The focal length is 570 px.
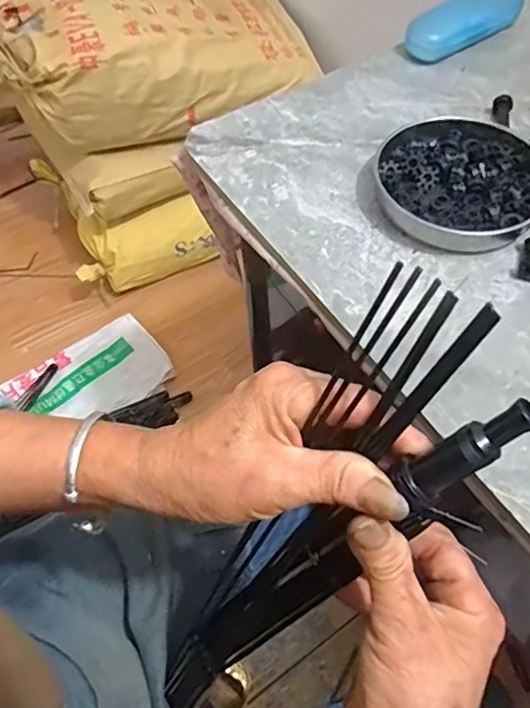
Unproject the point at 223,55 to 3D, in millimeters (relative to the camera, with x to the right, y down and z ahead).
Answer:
(-87, -624, 1198)

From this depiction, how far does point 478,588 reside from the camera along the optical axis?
0.264 m

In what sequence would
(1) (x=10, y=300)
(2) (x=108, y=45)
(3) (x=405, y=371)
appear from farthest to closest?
(1) (x=10, y=300), (2) (x=108, y=45), (3) (x=405, y=371)

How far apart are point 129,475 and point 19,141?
1874 millimetres

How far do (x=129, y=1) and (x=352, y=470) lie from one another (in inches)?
47.38

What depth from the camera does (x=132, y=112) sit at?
1.155 meters

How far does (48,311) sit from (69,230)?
0.802ft

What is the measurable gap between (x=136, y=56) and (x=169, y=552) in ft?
3.230

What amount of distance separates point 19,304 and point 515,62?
4.283 feet

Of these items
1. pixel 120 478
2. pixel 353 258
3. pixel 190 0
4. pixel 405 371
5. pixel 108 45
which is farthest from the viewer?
pixel 190 0

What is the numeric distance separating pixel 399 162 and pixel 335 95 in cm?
14.0

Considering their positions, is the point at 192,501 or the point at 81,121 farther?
the point at 81,121

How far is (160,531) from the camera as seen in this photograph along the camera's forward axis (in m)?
0.487

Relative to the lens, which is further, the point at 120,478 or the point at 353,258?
the point at 353,258

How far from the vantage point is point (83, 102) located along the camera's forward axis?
3.616 feet

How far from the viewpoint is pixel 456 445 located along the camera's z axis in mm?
235

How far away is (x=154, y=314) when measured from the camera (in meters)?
1.458

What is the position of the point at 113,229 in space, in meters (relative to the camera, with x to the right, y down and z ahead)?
(-0.358, -0.293, 1.361)

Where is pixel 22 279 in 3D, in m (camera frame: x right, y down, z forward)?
(-0.642, -0.197, 1.530)

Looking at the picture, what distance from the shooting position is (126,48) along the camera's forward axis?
1091mm

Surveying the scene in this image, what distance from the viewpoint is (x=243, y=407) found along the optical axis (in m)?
0.256

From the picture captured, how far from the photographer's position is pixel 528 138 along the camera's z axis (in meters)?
0.520
